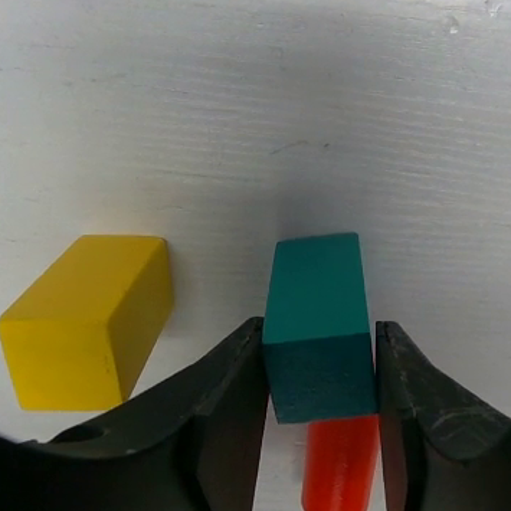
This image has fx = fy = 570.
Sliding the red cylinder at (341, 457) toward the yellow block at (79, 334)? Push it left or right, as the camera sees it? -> left
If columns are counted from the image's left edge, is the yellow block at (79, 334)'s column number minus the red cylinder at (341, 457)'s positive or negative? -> negative
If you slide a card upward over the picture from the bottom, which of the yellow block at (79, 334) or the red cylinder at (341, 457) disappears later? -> the yellow block
